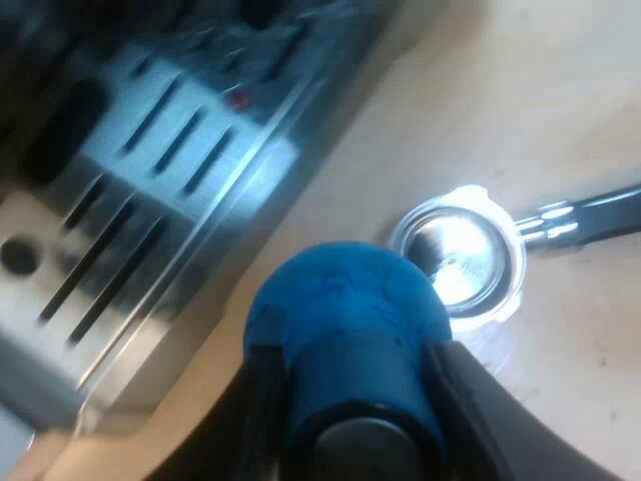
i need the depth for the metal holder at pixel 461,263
The metal holder at pixel 461,263 sits about 28.6 cm away.
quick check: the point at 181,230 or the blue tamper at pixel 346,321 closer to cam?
The blue tamper at pixel 346,321 is the nearer one.
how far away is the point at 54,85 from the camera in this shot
Somewhere near 26.0 cm.
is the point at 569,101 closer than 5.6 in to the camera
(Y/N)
N
